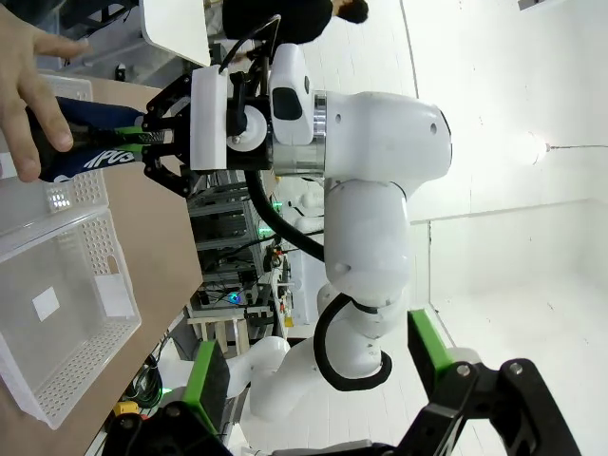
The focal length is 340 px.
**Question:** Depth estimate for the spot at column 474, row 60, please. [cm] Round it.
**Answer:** 362 cm

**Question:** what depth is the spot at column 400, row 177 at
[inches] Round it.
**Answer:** 13 in

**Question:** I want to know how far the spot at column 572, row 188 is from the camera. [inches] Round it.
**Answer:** 154 in

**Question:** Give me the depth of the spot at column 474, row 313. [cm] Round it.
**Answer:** 426 cm

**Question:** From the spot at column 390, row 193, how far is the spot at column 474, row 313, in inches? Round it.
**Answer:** 184 in

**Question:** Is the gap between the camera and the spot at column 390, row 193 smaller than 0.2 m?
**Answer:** nope

